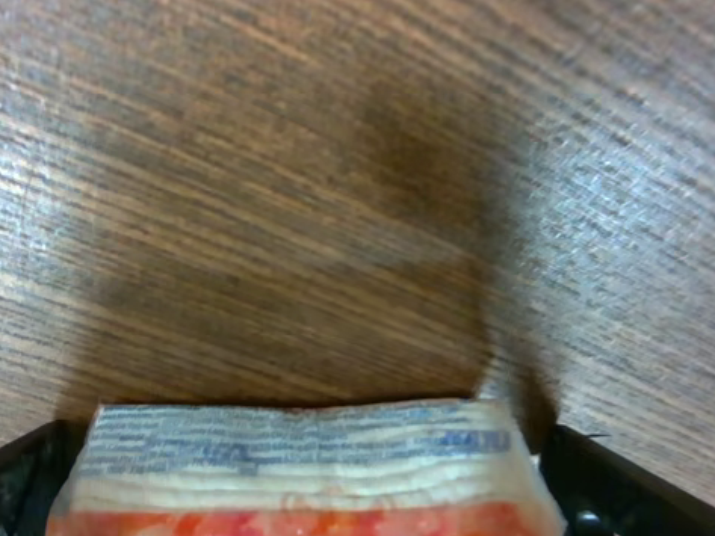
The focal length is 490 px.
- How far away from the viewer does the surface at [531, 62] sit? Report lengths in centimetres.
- 6.5 centimetres
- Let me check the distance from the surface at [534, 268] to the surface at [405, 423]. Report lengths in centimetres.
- 3.4 centimetres
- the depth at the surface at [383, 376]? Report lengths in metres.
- 0.089 metres
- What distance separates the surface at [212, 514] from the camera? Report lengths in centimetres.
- 7.3 centimetres
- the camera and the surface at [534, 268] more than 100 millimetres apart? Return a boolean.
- false
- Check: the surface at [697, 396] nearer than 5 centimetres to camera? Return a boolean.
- false
